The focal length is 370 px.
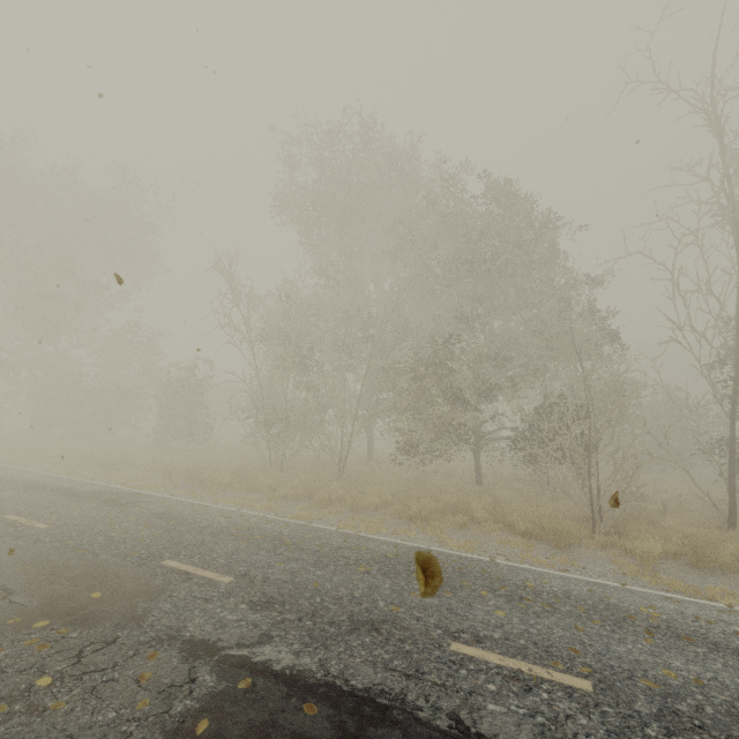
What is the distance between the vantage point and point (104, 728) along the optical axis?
127 inches

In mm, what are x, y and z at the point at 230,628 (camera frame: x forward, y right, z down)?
(4652, -1752, 3264)

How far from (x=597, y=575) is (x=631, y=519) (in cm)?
458

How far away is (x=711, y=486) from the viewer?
62.1ft

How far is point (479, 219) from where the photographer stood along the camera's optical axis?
1414 centimetres

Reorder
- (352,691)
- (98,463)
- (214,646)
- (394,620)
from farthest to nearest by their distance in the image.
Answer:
1. (98,463)
2. (394,620)
3. (214,646)
4. (352,691)

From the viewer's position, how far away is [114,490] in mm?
11695

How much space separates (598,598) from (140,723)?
258 inches

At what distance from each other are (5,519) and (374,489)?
957 cm

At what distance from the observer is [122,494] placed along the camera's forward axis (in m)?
11.1

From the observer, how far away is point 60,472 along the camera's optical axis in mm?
14070

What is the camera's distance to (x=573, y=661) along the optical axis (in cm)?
439

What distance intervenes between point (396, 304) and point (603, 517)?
401 inches

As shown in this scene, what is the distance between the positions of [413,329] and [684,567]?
1349cm

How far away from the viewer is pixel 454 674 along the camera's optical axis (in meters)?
4.04

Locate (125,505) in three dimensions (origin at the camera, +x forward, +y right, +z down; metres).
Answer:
(9.91, -6.55, 3.64)

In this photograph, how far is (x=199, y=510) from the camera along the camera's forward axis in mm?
9891

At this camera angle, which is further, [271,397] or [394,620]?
[271,397]

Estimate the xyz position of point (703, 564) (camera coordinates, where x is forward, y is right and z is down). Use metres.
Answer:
(8.72, 7.89, 4.59)

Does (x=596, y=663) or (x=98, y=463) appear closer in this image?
(x=596, y=663)

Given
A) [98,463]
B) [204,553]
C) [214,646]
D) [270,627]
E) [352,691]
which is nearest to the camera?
[352,691]

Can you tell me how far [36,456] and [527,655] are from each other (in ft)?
74.2

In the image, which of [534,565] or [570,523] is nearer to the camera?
[534,565]
